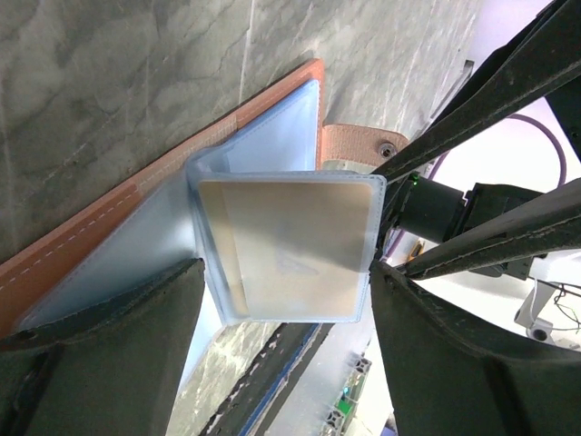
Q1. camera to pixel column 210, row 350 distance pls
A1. About 19.5 cm.

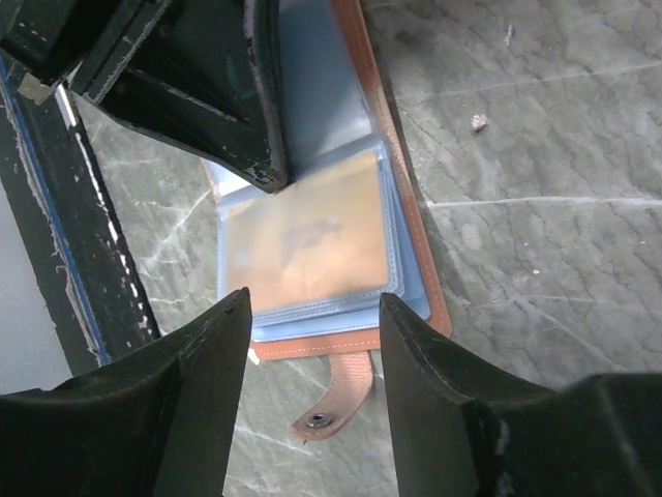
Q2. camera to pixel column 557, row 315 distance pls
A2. About 15.6 cm.

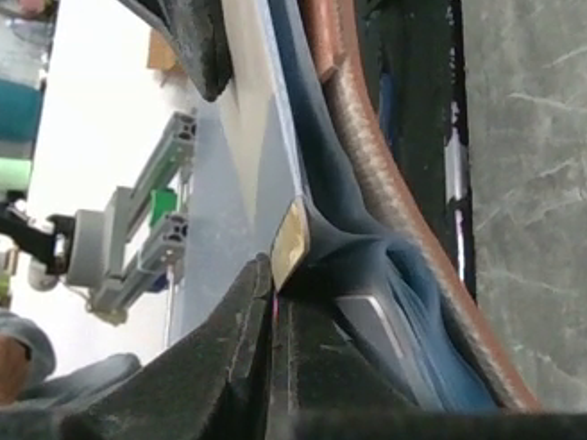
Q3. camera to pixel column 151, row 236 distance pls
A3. About 89.9 cm.

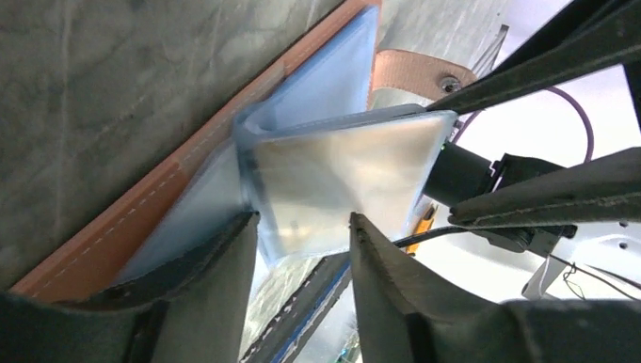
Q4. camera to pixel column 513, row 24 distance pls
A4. About 58.0 cm.

